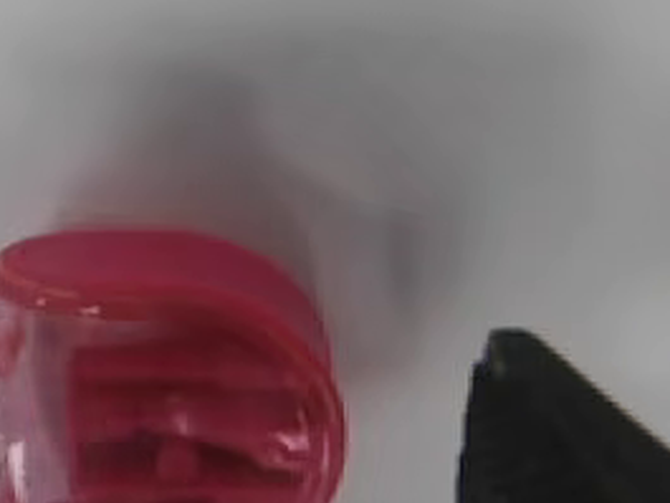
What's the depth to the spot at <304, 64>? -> 13.7 centimetres
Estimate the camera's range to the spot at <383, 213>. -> 14.4 centimetres
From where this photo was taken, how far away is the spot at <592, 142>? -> 14.3 centimetres
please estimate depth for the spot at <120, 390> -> 13.0 centimetres
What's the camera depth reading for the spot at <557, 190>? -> 14.5 centimetres
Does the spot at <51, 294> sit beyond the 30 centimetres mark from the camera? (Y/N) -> N
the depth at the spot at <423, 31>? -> 13.7 centimetres
